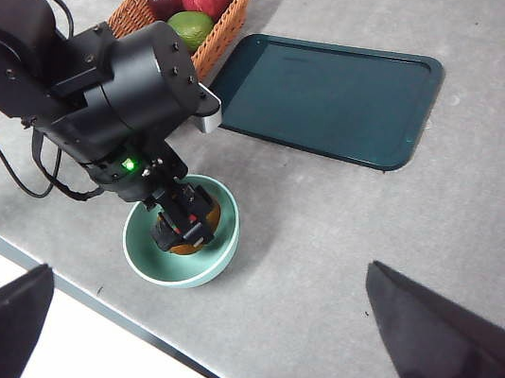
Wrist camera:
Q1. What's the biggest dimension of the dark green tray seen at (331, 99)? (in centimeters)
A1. 26.9 cm

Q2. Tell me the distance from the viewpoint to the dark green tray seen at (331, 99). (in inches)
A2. 20.2 in

